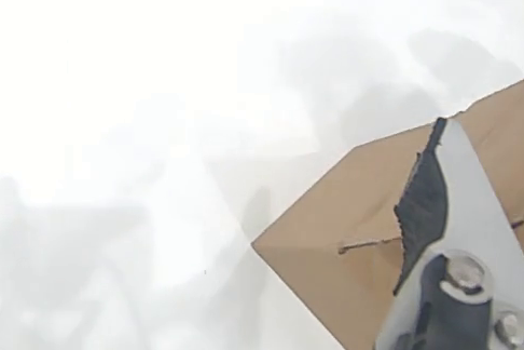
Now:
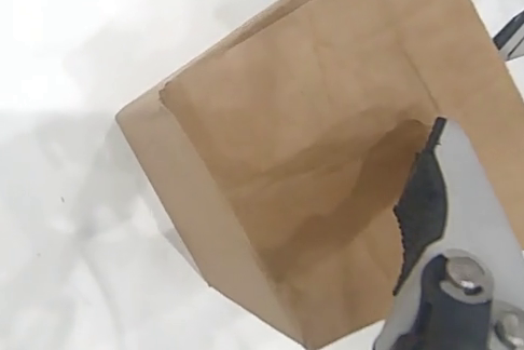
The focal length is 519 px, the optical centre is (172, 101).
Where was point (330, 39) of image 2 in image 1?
hidden
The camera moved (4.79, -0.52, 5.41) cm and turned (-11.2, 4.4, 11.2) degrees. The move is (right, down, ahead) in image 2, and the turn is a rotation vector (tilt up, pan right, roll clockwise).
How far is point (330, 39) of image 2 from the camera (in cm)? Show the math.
Match in image 1: hidden, so can't triangulate
Estimated depth: about 12.5 cm
